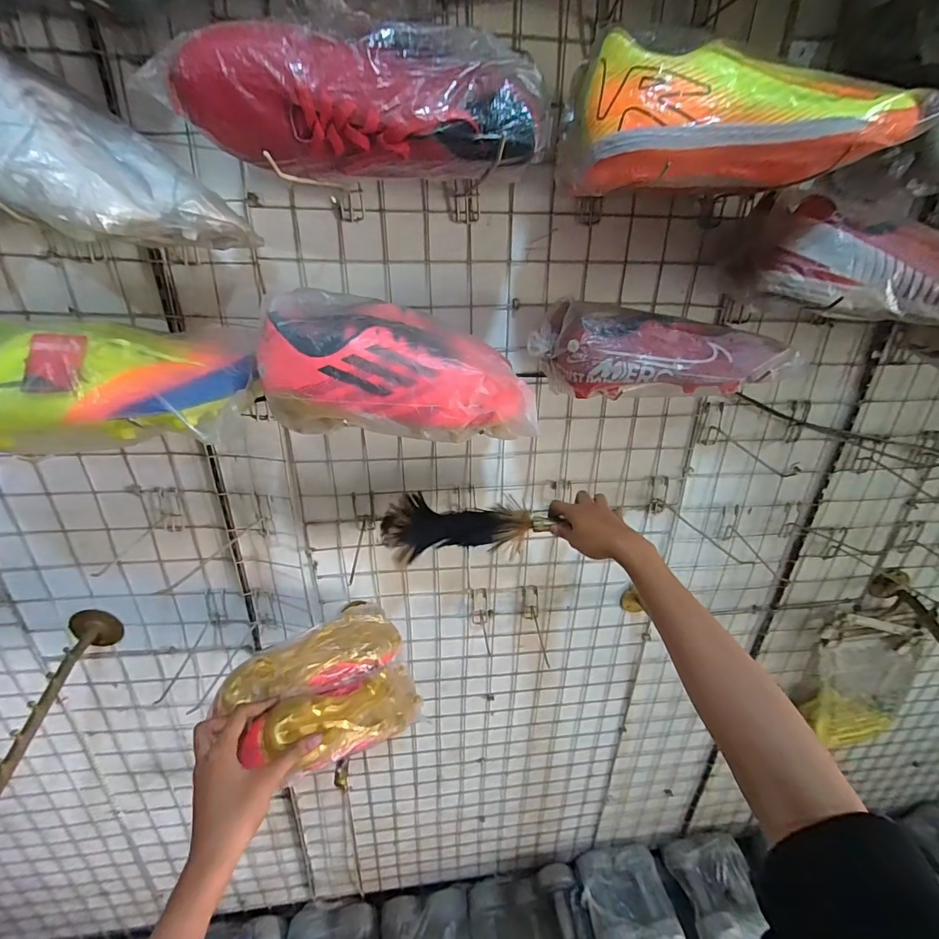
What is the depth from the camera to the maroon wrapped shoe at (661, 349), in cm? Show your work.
Edges: (527, 341), (793, 363)
Physical size across the line of sight ≈ 29.4 cm
Size in pixels = √((793 - 527)² + (363 - 341)²) = 267 px
Focal length ≈ 430 px
Depth = focal length · physical size / size in pixels = 430 · 29.4 / 267 = 47.3 cm
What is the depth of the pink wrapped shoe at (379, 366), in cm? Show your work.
Edges: (256, 368), (526, 384)
Physical size across the line of sight ≈ 27.3 cm
Size in pixels = √((526 - 256)² + (384 - 368)²) = 270 px
Depth = focal length · physical size / size in pixels = 430 · 27.3 / 270 = 43.5 cm
